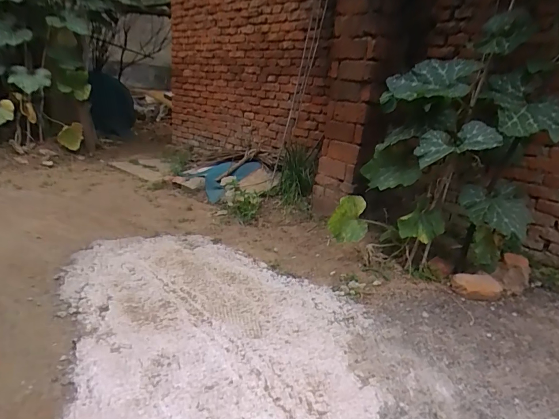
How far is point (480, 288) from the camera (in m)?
1.597
